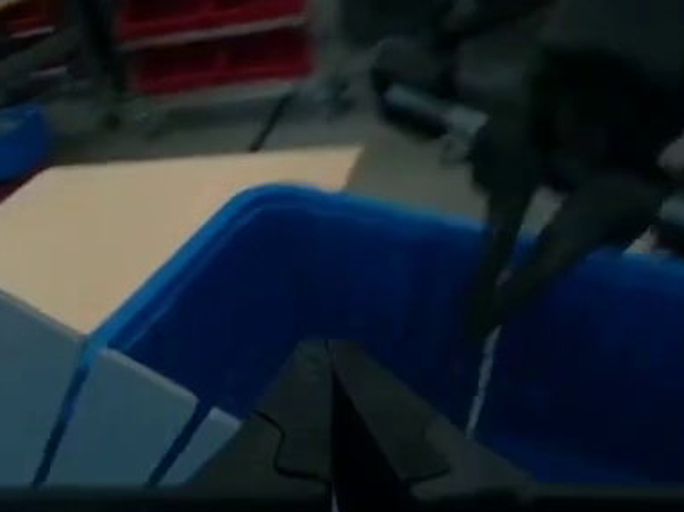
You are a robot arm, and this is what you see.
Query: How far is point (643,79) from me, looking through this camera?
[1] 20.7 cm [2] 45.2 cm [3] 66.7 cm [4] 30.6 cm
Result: [1]
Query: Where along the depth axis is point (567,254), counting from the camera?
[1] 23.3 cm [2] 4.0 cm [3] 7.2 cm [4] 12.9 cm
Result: [1]
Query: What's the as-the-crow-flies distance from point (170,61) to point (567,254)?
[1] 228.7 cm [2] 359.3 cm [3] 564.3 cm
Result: [2]
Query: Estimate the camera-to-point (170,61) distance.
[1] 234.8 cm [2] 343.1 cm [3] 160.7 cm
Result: [2]
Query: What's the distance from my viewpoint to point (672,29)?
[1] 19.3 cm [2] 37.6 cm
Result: [1]
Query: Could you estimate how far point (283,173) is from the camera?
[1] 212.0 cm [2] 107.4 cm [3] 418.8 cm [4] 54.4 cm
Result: [2]
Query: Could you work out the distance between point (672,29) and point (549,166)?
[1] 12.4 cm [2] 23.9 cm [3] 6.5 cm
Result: [3]
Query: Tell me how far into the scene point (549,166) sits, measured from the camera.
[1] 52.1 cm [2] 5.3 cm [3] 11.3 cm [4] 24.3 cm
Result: [4]
